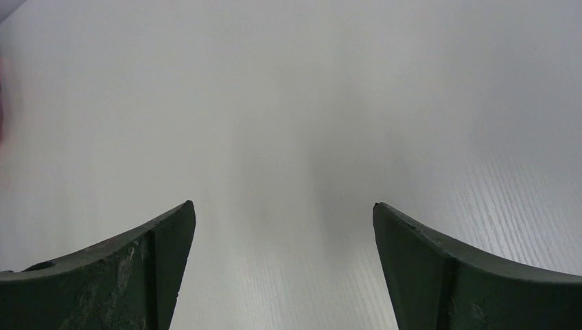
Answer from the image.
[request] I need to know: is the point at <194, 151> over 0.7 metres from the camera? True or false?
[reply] False
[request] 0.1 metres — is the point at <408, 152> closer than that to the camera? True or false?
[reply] False
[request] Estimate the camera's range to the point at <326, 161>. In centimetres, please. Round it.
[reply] Around 27 centimetres.
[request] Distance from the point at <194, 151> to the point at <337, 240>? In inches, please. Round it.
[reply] It's about 7 inches.
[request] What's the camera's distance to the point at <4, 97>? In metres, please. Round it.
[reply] The point at <4, 97> sits about 0.54 metres away.
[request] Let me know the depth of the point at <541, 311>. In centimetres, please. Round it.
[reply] Depth: 5 centimetres.
